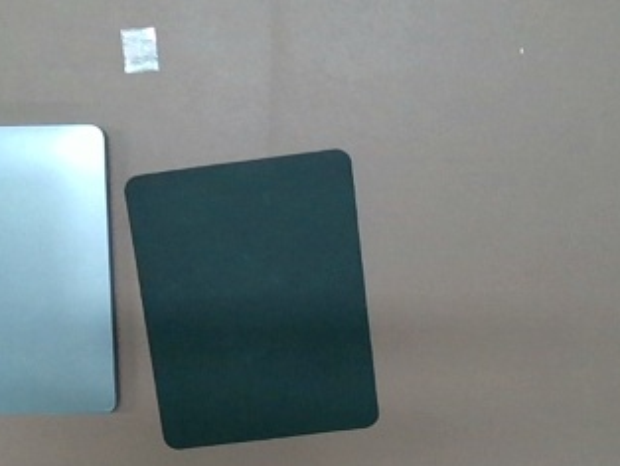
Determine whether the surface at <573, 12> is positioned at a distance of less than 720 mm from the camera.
Yes.
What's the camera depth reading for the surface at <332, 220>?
555 mm.
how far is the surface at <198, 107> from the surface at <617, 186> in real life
302 mm.
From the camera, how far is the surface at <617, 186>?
563 mm.
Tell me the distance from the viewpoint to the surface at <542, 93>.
554 mm.
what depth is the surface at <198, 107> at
544 mm.
